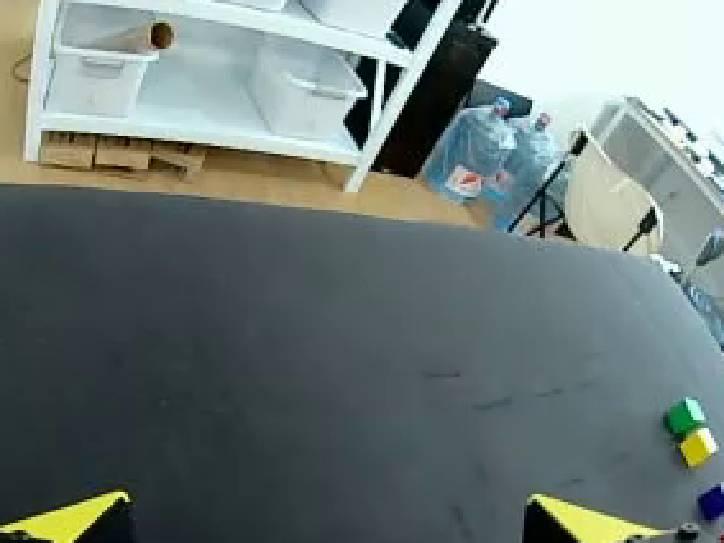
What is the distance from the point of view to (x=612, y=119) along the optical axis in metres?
2.806

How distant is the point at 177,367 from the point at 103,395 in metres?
0.052

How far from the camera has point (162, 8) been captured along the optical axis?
1.191 m

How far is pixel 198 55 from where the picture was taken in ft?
5.817

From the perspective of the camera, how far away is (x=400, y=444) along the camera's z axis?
0.348 m

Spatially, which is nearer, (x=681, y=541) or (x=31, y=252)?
(x=681, y=541)

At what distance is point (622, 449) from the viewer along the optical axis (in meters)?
0.454

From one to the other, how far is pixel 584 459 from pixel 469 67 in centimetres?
167.4

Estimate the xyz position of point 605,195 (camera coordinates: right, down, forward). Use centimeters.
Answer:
(77.5, -24.7, 158.5)

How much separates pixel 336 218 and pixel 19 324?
296 millimetres

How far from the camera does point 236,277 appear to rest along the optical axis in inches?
15.28

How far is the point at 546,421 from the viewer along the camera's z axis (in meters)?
0.431

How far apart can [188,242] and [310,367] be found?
0.134 meters

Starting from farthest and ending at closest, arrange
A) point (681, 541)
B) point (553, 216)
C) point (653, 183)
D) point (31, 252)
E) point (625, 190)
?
point (653, 183)
point (553, 216)
point (625, 190)
point (31, 252)
point (681, 541)

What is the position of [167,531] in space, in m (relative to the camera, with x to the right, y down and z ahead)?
(-0.098, 0.132, 0.239)

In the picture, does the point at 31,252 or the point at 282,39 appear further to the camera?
the point at 282,39

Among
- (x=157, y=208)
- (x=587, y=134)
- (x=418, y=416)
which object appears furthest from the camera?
(x=587, y=134)

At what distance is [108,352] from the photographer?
0.296 meters

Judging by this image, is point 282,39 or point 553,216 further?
point 553,216

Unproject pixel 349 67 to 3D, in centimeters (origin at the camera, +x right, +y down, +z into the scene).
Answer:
(-3.6, -68.1, 171.4)

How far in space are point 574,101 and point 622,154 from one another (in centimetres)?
46.6

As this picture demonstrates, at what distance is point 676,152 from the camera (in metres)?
2.359

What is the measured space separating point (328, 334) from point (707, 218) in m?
3.223
